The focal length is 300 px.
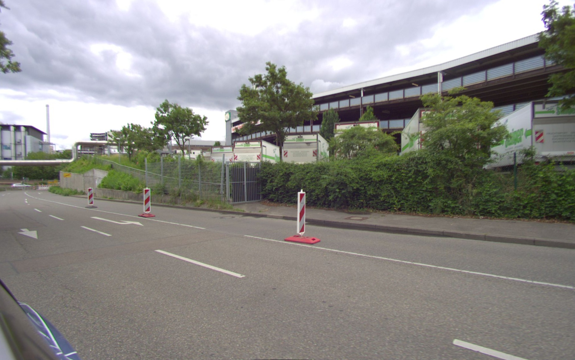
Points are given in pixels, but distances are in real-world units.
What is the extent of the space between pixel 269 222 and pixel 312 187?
4.81m

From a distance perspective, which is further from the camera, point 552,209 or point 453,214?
point 453,214

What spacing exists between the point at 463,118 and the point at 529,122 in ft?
7.65

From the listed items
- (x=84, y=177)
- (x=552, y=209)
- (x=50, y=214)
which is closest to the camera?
(x=552, y=209)

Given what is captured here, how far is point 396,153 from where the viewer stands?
14239mm

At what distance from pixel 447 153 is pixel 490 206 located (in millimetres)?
2283

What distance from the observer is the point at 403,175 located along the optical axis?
12.2 meters

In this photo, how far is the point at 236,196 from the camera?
1610cm

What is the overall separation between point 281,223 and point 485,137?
8.32m

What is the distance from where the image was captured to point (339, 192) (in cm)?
1324

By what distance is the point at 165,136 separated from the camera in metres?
29.4

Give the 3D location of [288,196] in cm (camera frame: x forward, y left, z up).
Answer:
(1605, -29, -93)

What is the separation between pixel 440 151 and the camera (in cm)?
1133

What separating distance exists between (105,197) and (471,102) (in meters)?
29.8

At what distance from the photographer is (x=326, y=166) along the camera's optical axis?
14105 millimetres

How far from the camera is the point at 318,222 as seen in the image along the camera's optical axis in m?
11.1

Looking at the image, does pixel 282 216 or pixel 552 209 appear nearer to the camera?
pixel 552 209

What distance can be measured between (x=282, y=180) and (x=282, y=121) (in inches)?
121

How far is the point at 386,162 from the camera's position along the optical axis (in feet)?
40.8

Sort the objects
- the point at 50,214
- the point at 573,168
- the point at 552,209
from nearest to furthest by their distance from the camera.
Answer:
the point at 552,209 < the point at 573,168 < the point at 50,214

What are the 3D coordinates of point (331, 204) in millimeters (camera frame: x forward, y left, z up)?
(14285, -2290, -1192)

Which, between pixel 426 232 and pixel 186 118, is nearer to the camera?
pixel 426 232

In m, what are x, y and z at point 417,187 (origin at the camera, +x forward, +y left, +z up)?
(11.81, -5.32, -0.31)
